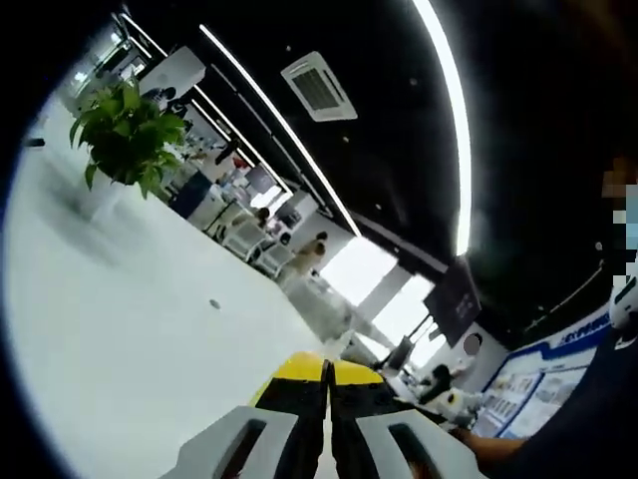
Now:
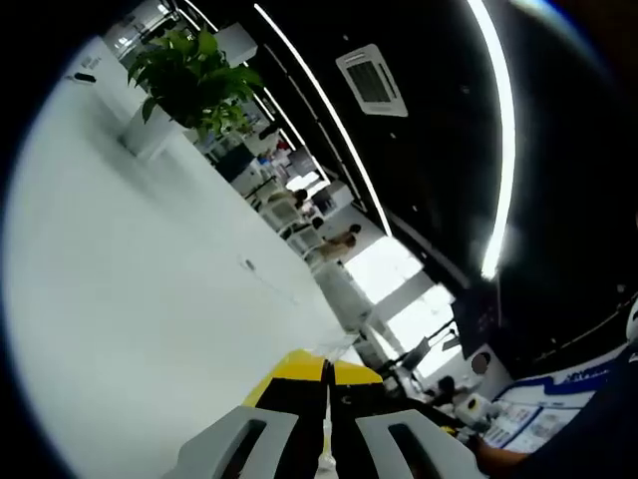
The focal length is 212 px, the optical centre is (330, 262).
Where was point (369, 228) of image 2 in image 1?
[337, 232]
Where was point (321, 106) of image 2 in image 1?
[273, 119]
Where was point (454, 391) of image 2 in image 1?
[450, 377]
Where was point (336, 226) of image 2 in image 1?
[304, 236]
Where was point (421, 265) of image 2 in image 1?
[395, 260]
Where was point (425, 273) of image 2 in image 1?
[400, 267]
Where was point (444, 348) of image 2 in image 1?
[430, 338]
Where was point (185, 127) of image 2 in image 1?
[127, 184]
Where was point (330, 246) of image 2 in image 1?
[301, 258]
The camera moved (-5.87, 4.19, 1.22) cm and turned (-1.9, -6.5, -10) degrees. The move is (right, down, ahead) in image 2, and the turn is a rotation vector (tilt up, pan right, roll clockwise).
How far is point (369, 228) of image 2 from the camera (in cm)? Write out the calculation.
Same point in image 1: (337, 232)
Lens distortion: small
Corrected for the turn = (337, 232) rotated by (1.9, 6.5, 10) degrees = (367, 228)
Shift in x = 367 - 369 = -2 px, too small to triangulate
Estimated depth ≈ 636.1 cm
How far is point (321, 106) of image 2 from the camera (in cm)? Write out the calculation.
Same point in image 1: (273, 119)
Lens distortion: too large to triangulate
Estimated depth ≈ 364.3 cm
